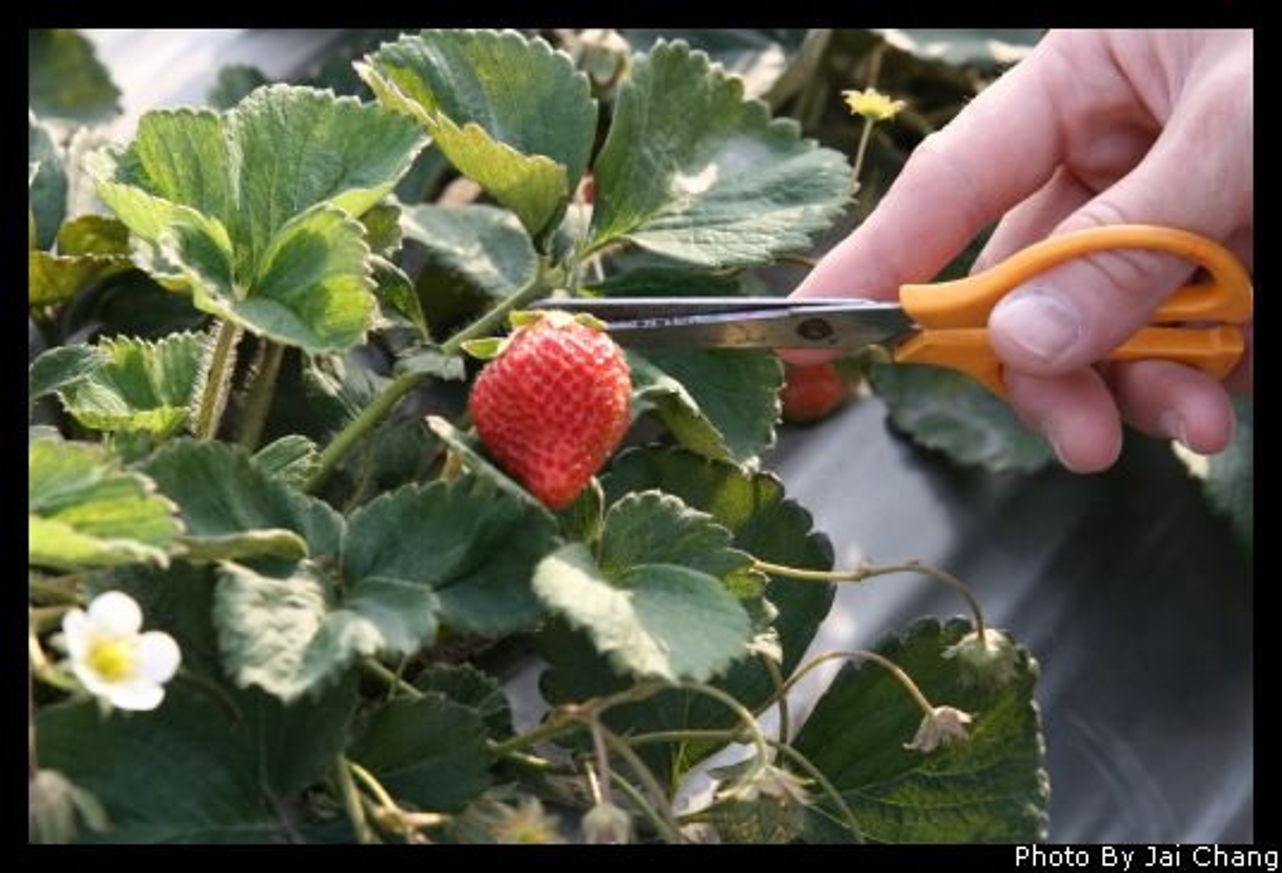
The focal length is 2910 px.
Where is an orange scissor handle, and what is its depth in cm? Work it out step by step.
Location: (1158, 340)
Opposite edges: (914, 316), (1249, 292)
Apparent span = sqrt((1249 - 914)^2 + (316 - 292)^2) = 336 px
Actual span: about 7.4 cm
Distance from the camera = focal length * actual span / apparent span = 2910 * 7.4 / 336 = 64.1 cm
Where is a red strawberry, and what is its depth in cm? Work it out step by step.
Location: (553, 405)
Opposite edges: (539, 498), (568, 316)
Apparent span = sqrt((568 - 539)^2 + (498 - 316)^2) = 184 px
Actual span: about 3.6 cm
Distance from the camera = focal length * actual span / apparent span = 2910 * 3.6 / 184 = 56.9 cm
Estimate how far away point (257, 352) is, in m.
0.663
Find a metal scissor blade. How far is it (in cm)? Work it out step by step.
Location: (742, 321)
Opposite edges: (532, 307), (910, 326)
Apparent span = sqrt((910 - 532)^2 + (326 - 307)^2) = 378 px
Actual span: about 8.3 cm
Distance from the camera = focal length * actual span / apparent span = 2910 * 8.3 / 378 = 63.9 cm
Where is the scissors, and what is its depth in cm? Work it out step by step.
Location: (948, 312)
Opposite edges: (532, 304), (1249, 297)
Apparent span = sqrt((1249 - 532)^2 + (304 - 297)^2) = 717 px
Actual span: about 15.7 cm
Distance from the camera = focal length * actual span / apparent span = 2910 * 15.7 / 717 = 63.7 cm
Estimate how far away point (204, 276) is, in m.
0.581
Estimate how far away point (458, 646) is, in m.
0.652
